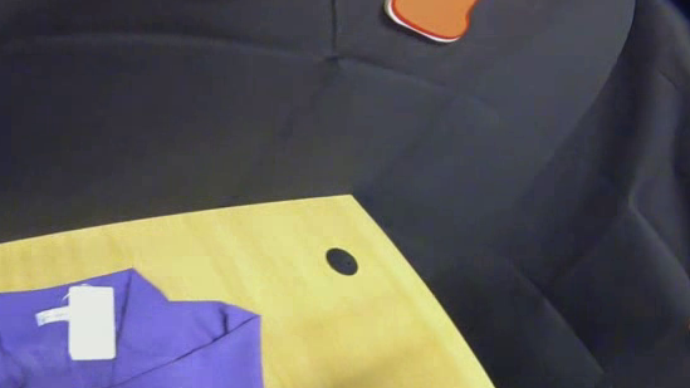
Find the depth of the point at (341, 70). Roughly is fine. 40 centimeters or so.
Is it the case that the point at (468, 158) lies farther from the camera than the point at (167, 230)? yes
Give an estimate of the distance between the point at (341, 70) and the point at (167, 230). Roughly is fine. Around 31 centimeters.
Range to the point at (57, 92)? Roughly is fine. Its depth is about 26 centimeters.
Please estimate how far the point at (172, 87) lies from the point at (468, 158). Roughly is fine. That's roughly 46 centimeters.
